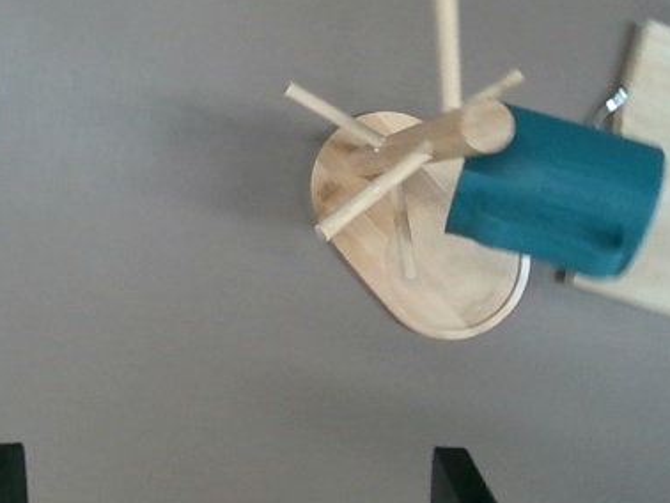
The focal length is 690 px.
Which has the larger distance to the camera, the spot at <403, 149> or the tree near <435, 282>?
tree near <435, 282>
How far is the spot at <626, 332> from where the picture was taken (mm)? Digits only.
646
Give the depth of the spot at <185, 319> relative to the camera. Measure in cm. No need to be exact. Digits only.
58
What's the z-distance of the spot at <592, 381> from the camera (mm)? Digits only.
643
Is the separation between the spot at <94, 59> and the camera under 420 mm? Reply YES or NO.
NO
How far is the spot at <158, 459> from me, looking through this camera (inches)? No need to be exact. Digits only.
23
